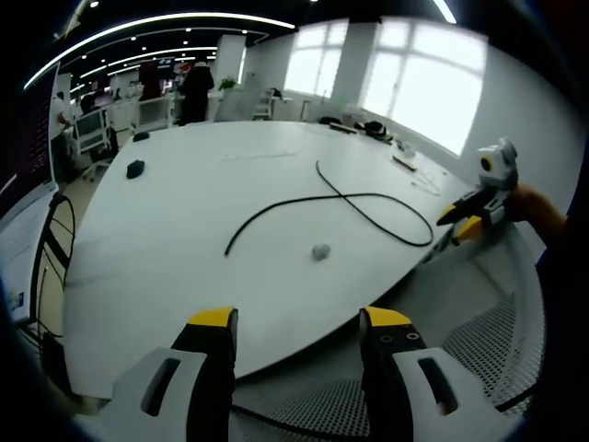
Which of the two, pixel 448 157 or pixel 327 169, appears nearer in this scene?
pixel 327 169

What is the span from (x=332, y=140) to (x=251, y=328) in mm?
1019

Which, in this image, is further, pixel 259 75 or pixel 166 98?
pixel 259 75

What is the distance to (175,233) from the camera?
1.029ft

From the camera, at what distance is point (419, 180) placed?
84.8cm

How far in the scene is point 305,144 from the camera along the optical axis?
33.47 inches

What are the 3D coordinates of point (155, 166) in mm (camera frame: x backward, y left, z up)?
(-489, 458, 182)

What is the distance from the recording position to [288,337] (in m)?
0.22

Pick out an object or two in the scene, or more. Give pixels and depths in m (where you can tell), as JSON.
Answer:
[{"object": "black cable", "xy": [341, 195]}, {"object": "white table", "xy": [185, 277], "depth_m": 0.254}, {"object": "cable gland", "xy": [319, 251]}]

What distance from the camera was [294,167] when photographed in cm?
61.9

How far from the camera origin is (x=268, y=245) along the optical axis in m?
0.34

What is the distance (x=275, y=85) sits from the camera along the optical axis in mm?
3652

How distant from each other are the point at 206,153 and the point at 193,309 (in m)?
0.56

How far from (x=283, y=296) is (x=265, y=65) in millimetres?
5355

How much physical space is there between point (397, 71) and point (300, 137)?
2.40 m

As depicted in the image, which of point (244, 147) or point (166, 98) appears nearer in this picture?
point (244, 147)

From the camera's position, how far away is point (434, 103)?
1667 millimetres

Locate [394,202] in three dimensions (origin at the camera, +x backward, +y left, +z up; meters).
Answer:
(-0.574, -0.313, 0.066)
